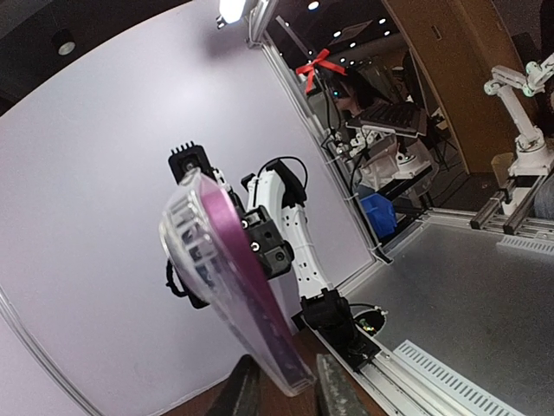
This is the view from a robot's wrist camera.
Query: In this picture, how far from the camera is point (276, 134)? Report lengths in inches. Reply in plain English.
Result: Point (276, 134) appears at a camera distance of 28.7 in.
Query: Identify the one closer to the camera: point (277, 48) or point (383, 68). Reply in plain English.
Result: From the camera's viewpoint, the closer of point (277, 48) and point (383, 68) is point (277, 48).
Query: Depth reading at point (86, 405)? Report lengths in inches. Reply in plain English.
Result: Along the camera's viewing axis, point (86, 405) is 24.5 in out.
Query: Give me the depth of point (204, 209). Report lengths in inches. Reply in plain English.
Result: Point (204, 209) is at a depth of 2.6 in.
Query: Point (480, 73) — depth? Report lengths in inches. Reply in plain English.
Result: Seen from the camera, point (480, 73) lies at a depth of 77.5 in.
